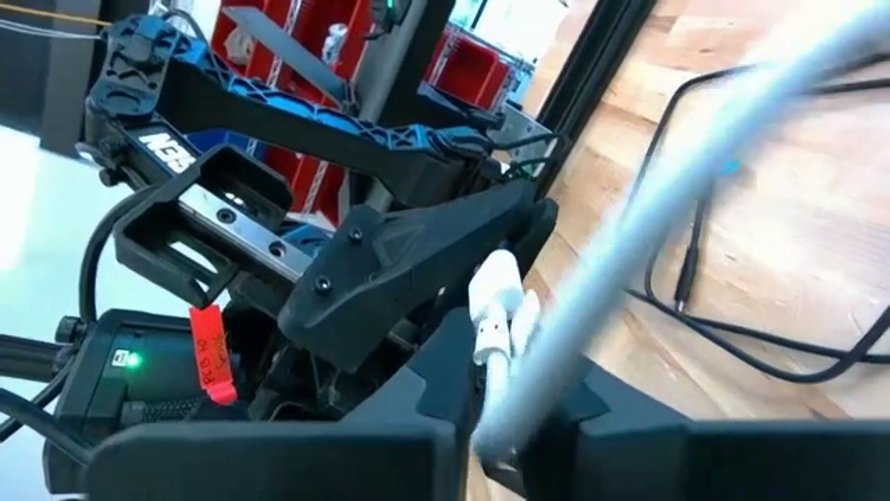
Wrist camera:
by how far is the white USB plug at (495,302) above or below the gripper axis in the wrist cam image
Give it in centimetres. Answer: 0.9 cm up
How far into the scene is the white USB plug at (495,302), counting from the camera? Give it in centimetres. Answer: Around 10.2 cm
